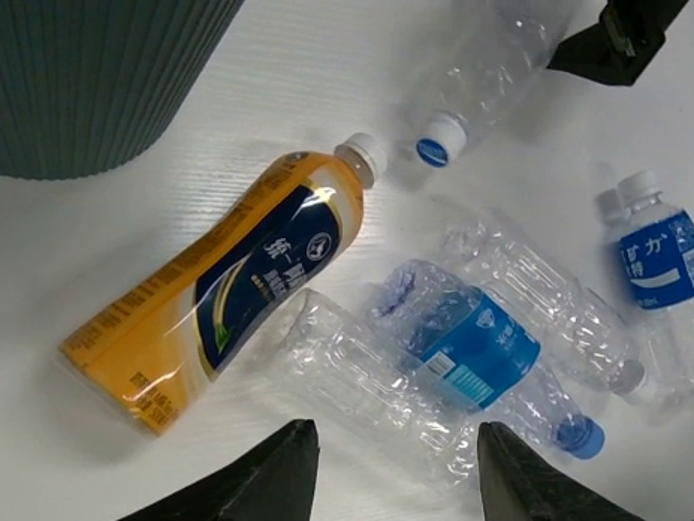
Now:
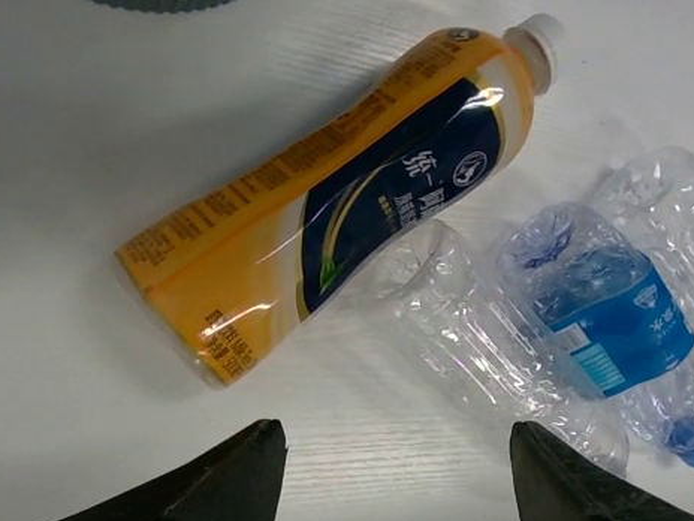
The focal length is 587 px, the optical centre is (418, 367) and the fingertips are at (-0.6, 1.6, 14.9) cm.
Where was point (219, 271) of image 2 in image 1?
[136, 345]
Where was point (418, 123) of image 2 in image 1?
[272, 221]
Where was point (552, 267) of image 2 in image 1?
[404, 309]
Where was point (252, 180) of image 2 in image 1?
[154, 279]
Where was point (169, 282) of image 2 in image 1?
[100, 357]
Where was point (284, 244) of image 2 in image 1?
[184, 319]
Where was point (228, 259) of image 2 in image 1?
[142, 336]
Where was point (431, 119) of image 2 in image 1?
[281, 216]
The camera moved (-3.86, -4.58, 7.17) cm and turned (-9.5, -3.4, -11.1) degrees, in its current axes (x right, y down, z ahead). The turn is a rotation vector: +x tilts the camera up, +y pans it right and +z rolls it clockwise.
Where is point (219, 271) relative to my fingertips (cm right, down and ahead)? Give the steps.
Same point in image 1: (136, 345)
Lens distortion: small
Without the rotation = (136, 345) rotated by (9.5, 3.4, 11.1) degrees = (189, 197)
Parallax in y = 197 - 271 = -74 px
Pixels from centre = 197 - 367 = -170 px
Depth = (focal length * move down - pixels from centre * move ahead) / parallax = (587 * (-4.58) - (-170) * 7.17) / (-74) = (-2688.46 - (-1218.9)) / (-74) = -1469.56 / (-74) = 19.9 cm
Right of the camera = (x - centre x) * depth / focal length = (219 - 418) * 19.9 / 587 = -6.7 cm
Down from the camera = (y - centre y) * depth / focal length = (271 - 367) * 19.9 / 587 = -3.3 cm
Offset = (right, down, depth) - fingertips = (-6.7, -3.3, 19.9) - (-0.6, 1.6, 14.9) = (-6.1, -4.9, 5.0) cm
Between the fingers? no
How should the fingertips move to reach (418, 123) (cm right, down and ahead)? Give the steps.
Same point in image 1: (272, 221)
Lens distortion: small
Without the rotation = (272, 221) rotated by (9.5, 3.4, 11.1) degrees = (342, 91)
Parallax in x = 342 - 418 = -76 px
Pixels from centre = 342 - 418 = -76 px
Depth = (focal length * move right - pixels from centre * move ahead) / parallax = (587 * (-3.86) - (-76) * 7.17) / (-76) = (-2265.82 - (-544.92)) / (-76) = -1720.9 / (-76) = 22.6 cm
Right of the camera = (x - centre x) * depth / focal length = (418 - 418) * 22.6 / 587 = 0.0 cm
Down from the camera = (y - centre y) * depth / focal length = (123 - 367) * 22.6 / 587 = -9.4 cm
Offset = (right, down, depth) - fingertips = (0.0, -9.4, 22.6) - (-0.6, 1.6, 14.9) = (0.6, -11.0, 7.7) cm
Between the fingers? no
